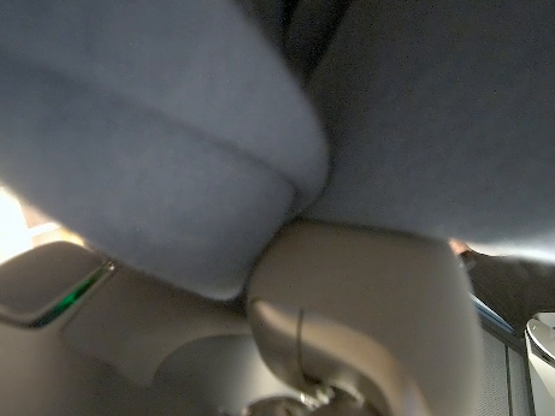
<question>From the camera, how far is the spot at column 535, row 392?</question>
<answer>170.4 cm</answer>
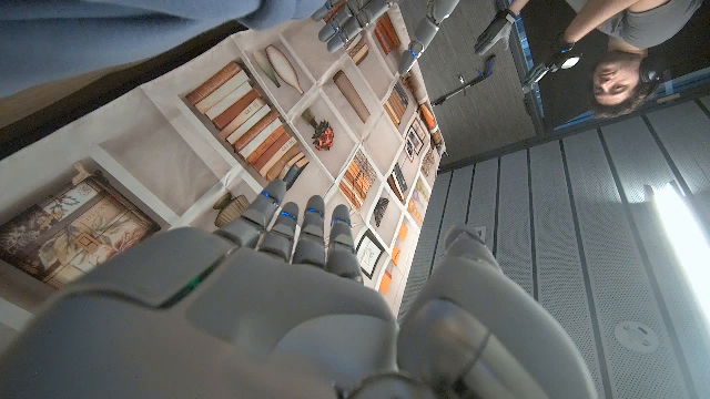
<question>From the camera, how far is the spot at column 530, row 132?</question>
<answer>198.5 cm</answer>
